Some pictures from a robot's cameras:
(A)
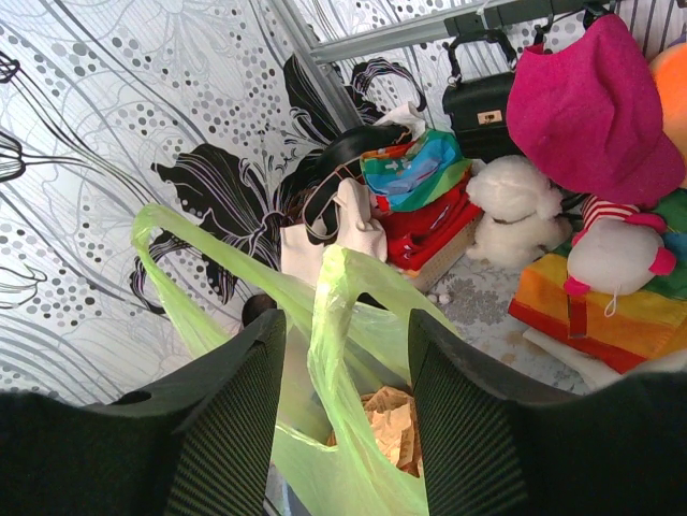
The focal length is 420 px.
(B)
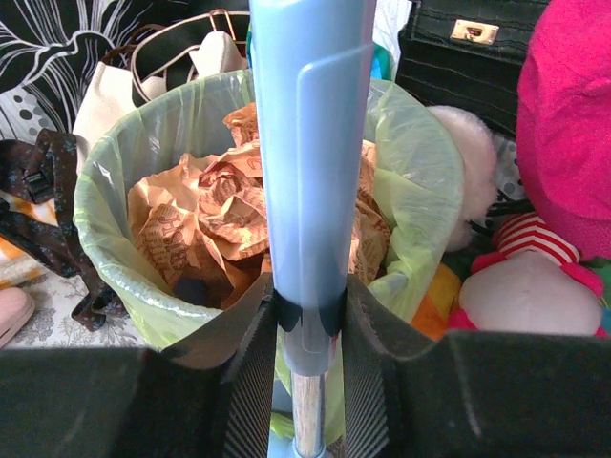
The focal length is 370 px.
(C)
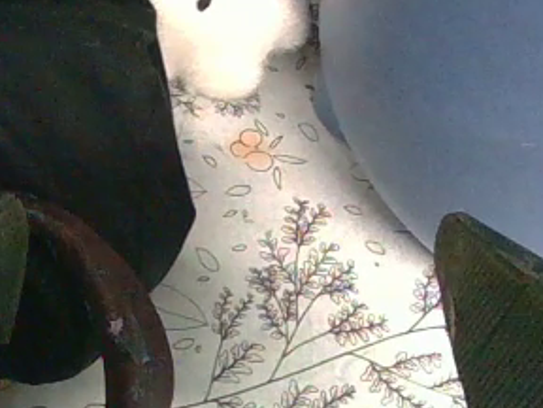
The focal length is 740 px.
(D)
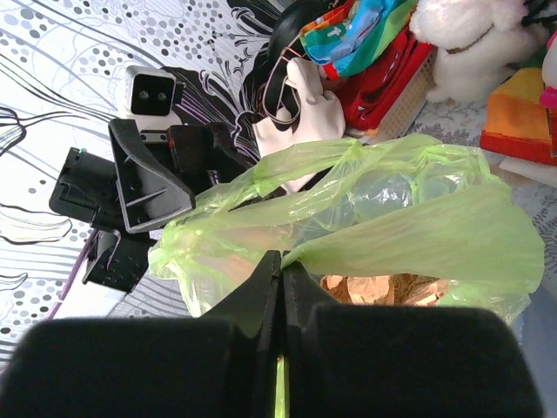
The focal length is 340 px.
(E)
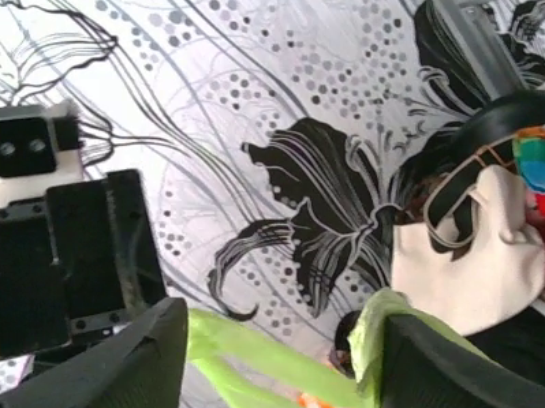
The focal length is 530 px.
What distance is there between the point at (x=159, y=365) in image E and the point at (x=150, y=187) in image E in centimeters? They're about 70.6 cm apart.
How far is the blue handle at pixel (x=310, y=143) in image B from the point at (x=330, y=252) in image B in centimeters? About 3.4 cm.
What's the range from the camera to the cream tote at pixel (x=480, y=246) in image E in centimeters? Looks like 76.0 cm.
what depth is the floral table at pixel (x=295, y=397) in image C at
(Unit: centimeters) Roughly 24.2 cm.
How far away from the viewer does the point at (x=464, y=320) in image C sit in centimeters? Close to 13.8 cm.
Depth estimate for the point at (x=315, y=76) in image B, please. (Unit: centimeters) Around 7.0 cm.
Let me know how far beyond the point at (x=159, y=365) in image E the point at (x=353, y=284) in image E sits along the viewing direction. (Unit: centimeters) Roughly 83.1 cm farther from the camera.
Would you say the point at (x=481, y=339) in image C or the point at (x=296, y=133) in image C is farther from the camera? The more distant is the point at (x=296, y=133) in image C.
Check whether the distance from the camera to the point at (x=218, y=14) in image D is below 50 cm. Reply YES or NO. NO
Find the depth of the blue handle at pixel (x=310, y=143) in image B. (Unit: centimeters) The depth is 7.9 cm.
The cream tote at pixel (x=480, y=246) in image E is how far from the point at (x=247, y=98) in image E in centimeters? roughly 40.6 cm
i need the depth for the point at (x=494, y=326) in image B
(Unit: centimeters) Looks like 36.2 cm.
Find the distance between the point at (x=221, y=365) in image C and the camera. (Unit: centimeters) 24.6 cm.
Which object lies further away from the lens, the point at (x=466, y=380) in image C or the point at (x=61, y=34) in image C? Farther: the point at (x=61, y=34) in image C
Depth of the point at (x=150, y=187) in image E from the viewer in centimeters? 79.9 cm.
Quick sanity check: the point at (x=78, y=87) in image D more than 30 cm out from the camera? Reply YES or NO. YES
